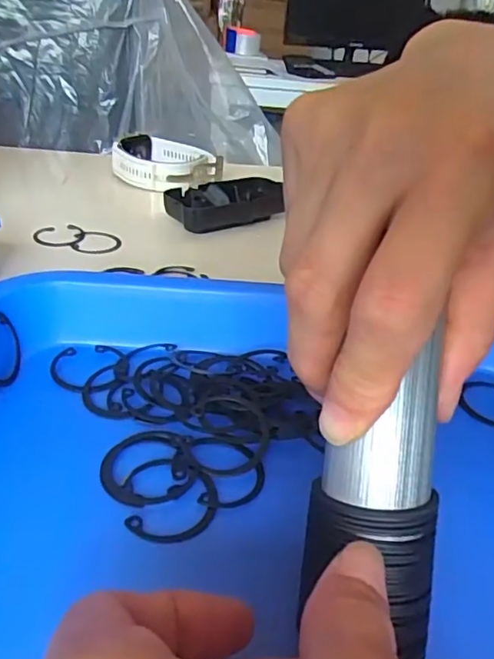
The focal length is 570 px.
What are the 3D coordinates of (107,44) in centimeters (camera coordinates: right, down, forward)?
(-14.9, -30.4, 58.2)

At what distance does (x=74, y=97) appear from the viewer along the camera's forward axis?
61.7 centimetres

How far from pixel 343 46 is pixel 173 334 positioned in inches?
79.44

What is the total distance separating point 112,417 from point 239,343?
0.262 feet

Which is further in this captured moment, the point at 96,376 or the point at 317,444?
the point at 96,376

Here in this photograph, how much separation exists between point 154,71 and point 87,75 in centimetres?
7.4

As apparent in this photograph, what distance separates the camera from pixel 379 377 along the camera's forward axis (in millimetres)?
144

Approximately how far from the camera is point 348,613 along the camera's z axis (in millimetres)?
120

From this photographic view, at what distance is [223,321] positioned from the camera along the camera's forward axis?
29.7cm

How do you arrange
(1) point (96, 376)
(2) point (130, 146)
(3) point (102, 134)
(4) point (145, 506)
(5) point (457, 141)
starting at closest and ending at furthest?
1. (5) point (457, 141)
2. (4) point (145, 506)
3. (1) point (96, 376)
4. (2) point (130, 146)
5. (3) point (102, 134)

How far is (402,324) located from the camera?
0.434ft

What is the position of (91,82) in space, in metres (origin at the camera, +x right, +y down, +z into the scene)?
(-0.172, -0.272, 0.606)

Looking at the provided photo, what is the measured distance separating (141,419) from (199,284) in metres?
0.08

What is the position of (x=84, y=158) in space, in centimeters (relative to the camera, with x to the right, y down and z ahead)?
(-18.6, -19.5, 63.2)

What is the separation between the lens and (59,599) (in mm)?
183

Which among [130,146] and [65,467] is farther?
[130,146]

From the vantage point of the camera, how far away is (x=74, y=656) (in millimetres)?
98

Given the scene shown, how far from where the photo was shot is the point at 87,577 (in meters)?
0.19

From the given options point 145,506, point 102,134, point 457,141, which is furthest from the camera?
point 102,134

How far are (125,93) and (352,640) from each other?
0.61 metres

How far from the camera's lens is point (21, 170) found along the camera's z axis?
633 mm

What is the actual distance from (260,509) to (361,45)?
82.72 inches
